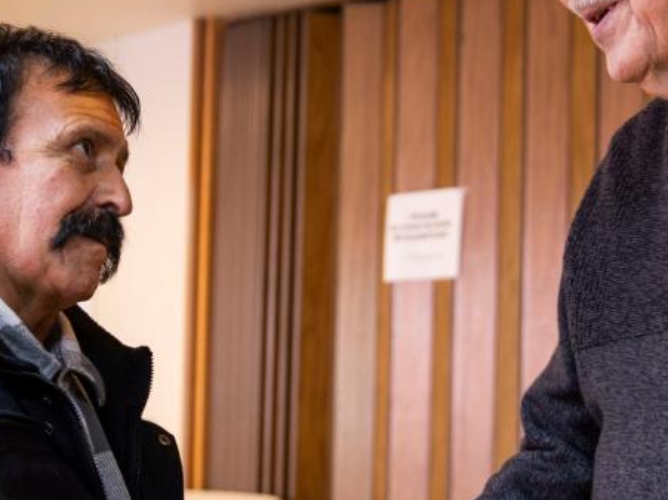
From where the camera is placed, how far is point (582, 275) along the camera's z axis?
1.67 m

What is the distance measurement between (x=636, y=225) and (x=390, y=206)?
2.35 m

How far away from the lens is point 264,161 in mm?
4210

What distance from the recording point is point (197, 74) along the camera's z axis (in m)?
4.42

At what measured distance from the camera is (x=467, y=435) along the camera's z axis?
146 inches

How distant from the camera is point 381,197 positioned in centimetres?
400

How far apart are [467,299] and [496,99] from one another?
57 cm

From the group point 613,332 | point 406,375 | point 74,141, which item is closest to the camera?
point 613,332

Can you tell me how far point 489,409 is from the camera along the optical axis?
3.66 meters

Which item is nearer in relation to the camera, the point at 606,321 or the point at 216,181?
the point at 606,321

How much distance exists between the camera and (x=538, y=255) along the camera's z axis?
357 cm

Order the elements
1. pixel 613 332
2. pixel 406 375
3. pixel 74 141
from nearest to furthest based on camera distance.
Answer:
pixel 613 332 < pixel 74 141 < pixel 406 375

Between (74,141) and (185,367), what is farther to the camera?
(185,367)

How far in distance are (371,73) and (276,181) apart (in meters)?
0.46

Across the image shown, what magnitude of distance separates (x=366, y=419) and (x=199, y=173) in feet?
3.38

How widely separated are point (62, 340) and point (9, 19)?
288cm

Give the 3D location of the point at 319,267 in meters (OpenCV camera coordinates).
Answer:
(-0.05, 0.05, 4.13)

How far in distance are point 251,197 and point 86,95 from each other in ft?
7.71

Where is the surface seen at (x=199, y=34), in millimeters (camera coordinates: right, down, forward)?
(-446, -715, 4424)

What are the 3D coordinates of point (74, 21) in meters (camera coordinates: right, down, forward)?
(-0.88, -0.78, 4.58)

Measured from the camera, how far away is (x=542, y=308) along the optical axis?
140 inches

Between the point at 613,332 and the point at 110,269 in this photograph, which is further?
the point at 110,269

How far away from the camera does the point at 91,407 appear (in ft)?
5.92
